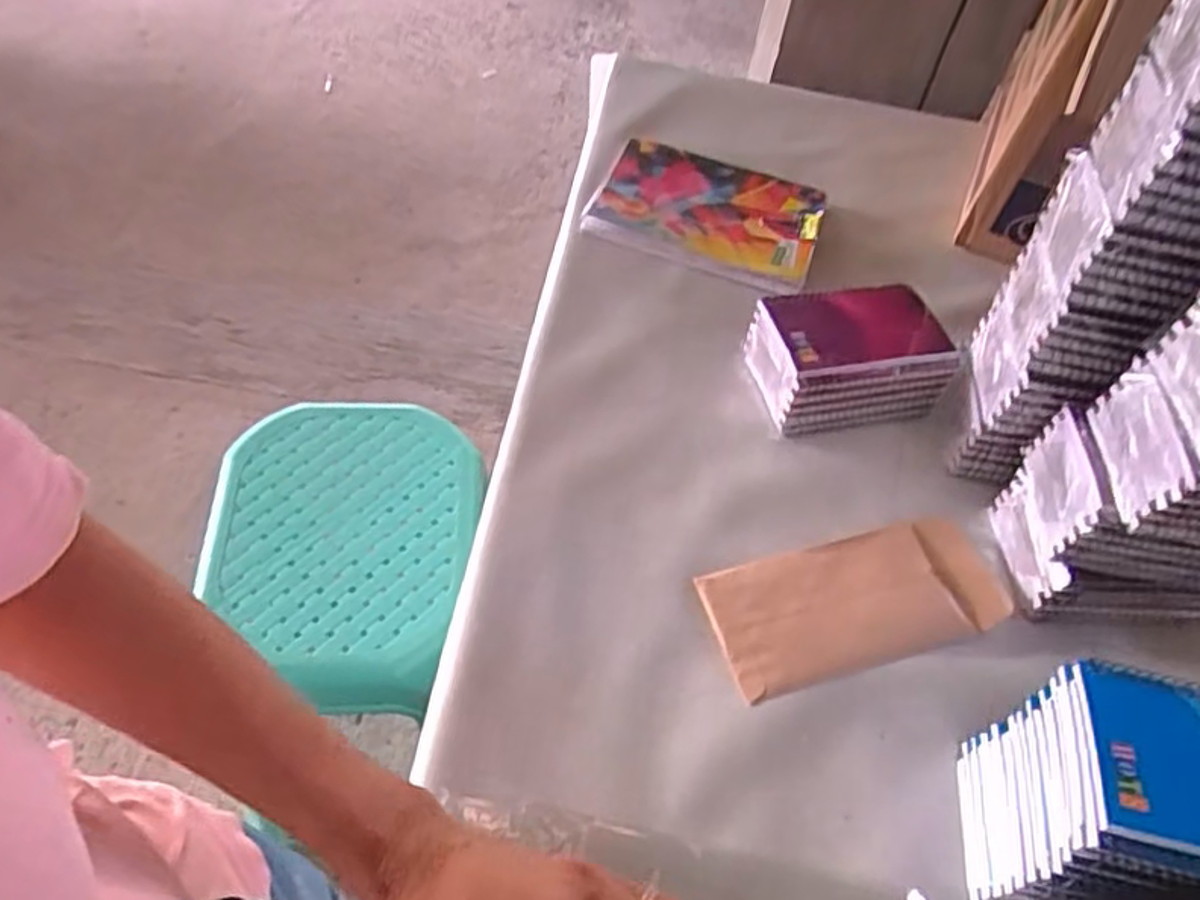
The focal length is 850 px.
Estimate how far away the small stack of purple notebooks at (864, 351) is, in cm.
65.7
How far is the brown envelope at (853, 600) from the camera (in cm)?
57.2
